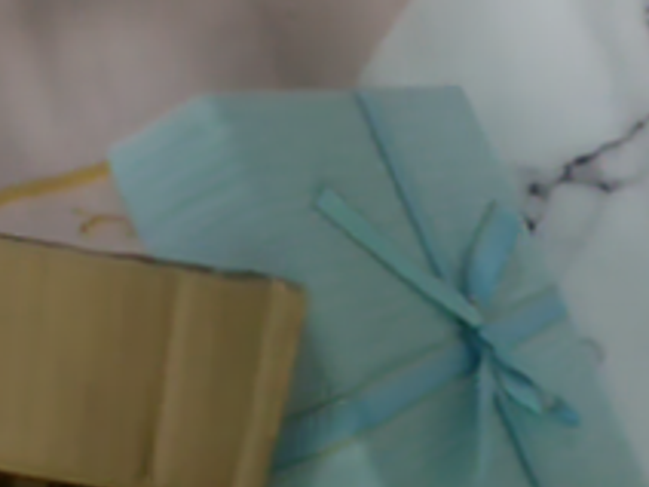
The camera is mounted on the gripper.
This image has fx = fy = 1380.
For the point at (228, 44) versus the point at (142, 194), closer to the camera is the point at (142, 194).
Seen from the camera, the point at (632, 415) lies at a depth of 43.9 centimeters.
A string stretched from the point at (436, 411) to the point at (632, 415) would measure 13.5 centimeters.
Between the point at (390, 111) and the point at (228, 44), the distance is 9.0 centimeters.
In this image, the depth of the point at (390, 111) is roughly 37.8 centimeters.
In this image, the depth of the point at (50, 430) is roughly 28.3 centimeters.
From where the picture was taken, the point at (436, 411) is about 32.3 centimeters away.
